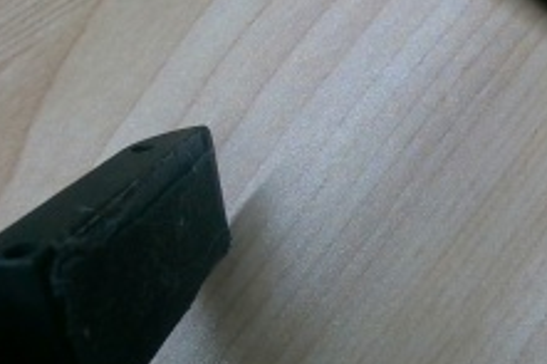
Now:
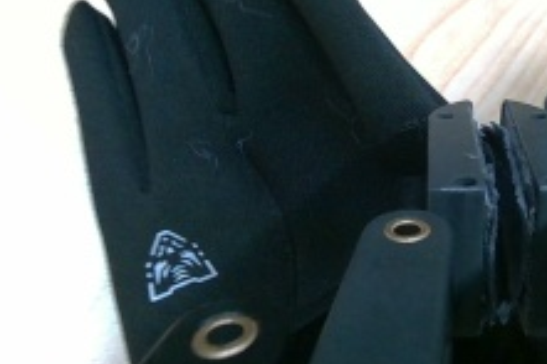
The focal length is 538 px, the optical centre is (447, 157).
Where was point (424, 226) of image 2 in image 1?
moved
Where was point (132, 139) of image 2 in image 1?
out of view
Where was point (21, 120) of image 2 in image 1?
out of view
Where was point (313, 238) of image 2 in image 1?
out of view
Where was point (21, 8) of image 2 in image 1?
out of view
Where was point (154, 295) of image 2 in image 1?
out of view
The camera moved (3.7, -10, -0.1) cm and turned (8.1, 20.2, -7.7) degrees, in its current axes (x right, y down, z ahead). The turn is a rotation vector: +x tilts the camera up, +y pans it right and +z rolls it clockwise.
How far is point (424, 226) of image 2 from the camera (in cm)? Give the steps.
In image 1: it moved, so can't triangulate
Depth ≈ 7.8 cm
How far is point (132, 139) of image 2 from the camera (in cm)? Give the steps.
In image 1: out of view, so can't triangulate
Depth ≈ 15.4 cm
